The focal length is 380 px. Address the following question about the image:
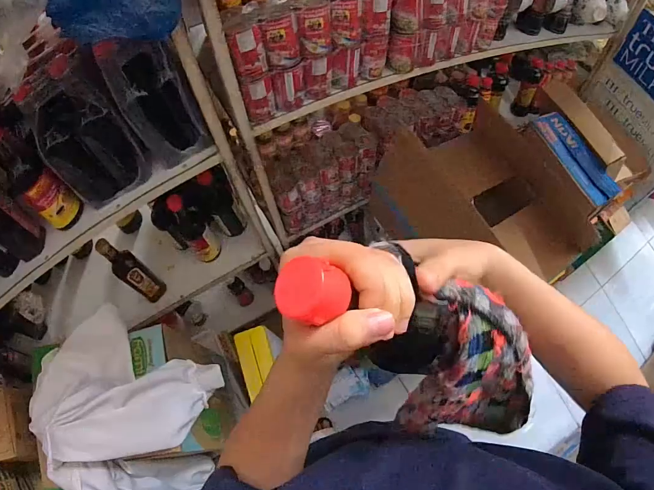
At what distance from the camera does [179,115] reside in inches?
20.46

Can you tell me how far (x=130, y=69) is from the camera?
0.43m

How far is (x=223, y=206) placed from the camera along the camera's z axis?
88.5cm

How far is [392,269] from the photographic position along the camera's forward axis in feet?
0.65

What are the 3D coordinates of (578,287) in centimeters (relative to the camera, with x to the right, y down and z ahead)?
(102.8, 14.6, 130.6)

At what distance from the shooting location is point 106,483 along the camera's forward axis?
0.50 m

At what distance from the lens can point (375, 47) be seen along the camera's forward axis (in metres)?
0.56

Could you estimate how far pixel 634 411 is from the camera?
0.22 m

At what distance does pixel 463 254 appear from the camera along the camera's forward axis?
0.818 feet

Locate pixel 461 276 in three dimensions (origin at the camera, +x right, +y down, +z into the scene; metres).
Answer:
(0.093, 0.021, 0.250)

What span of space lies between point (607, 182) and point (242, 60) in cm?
84.9

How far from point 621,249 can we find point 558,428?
149.0 centimetres

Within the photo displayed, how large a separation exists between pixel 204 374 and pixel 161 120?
456 millimetres

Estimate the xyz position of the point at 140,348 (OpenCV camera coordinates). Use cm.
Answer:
(-35.6, 18.3, 63.8)

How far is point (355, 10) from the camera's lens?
1.595 feet

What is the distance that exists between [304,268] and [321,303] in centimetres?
1.7
